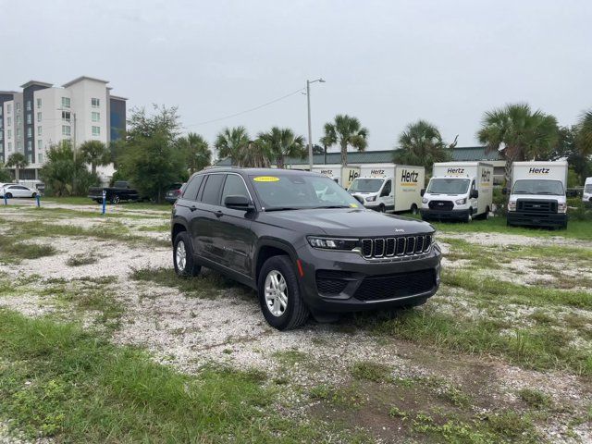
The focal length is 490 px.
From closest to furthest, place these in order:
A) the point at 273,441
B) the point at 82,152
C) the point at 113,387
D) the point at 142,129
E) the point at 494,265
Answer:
the point at 273,441 → the point at 113,387 → the point at 494,265 → the point at 142,129 → the point at 82,152

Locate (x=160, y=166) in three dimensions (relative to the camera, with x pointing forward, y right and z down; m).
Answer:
(34.06, -9.34, -3.86)

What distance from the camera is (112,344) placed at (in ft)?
15.3

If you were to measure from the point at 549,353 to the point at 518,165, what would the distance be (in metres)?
16.7

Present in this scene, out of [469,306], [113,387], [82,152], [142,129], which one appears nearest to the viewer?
[113,387]

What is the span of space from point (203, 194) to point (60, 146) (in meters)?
51.8

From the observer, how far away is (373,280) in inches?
187

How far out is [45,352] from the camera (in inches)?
174

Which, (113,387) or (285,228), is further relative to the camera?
(285,228)

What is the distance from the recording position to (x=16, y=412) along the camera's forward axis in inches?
133

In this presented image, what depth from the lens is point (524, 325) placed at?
17.9ft

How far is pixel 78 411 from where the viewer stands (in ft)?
11.0

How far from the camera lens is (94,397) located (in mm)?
3533

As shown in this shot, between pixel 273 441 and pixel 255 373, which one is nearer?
pixel 273 441

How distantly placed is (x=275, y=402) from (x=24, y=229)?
14.5m

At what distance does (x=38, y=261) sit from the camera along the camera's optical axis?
31.2ft

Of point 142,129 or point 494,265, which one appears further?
point 142,129

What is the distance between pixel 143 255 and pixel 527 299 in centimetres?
719

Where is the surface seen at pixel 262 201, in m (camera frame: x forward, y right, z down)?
(5.80, -0.40, -0.24)

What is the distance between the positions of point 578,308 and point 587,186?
99.1 feet

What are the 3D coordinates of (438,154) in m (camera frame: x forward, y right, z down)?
(33.41, 9.66, -4.60)

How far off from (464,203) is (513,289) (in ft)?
40.7

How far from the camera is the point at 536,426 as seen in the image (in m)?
3.31
